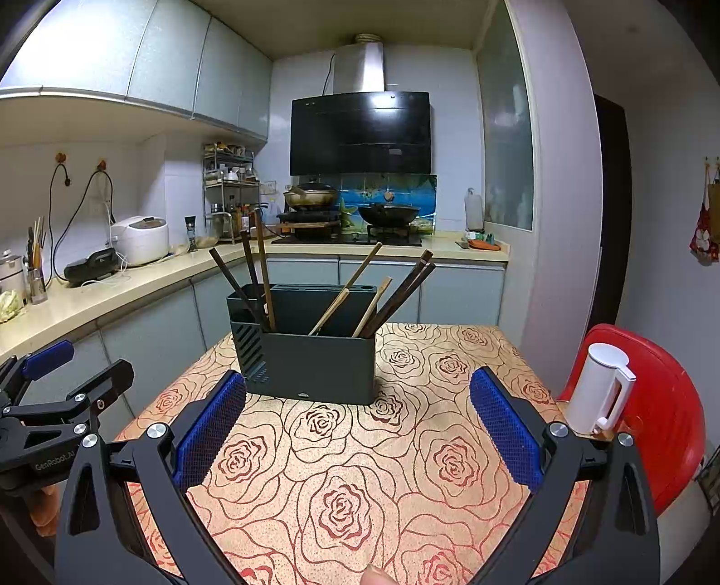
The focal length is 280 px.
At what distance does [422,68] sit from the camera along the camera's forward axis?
4.367 ft

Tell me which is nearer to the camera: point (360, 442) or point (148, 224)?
point (360, 442)

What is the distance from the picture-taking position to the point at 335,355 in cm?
36.6

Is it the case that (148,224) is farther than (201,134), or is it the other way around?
(201,134)

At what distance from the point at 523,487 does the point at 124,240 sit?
1.403 metres

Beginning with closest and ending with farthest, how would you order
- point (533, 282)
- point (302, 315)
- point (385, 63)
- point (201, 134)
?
1. point (302, 315)
2. point (533, 282)
3. point (201, 134)
4. point (385, 63)

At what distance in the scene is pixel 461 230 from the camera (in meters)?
1.625

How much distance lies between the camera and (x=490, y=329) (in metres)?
0.627

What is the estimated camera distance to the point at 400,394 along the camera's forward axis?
1.356 feet

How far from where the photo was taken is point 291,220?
137.4 cm

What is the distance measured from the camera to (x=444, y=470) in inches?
10.41

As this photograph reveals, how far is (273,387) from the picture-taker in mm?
398

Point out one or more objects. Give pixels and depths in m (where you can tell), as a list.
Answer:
- kettle (596, 387)
- bench (406, 474): 0.265 m
- chopstick holder (311, 360): 0.373 m

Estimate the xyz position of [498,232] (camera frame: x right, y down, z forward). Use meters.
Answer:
(0.683, -0.296, 1.232)

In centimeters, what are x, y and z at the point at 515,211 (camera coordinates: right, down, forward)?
(66.3, -34.9, 102.6)

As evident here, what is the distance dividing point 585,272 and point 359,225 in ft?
4.276

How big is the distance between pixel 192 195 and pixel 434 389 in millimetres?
1492

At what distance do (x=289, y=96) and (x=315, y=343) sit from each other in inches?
73.73
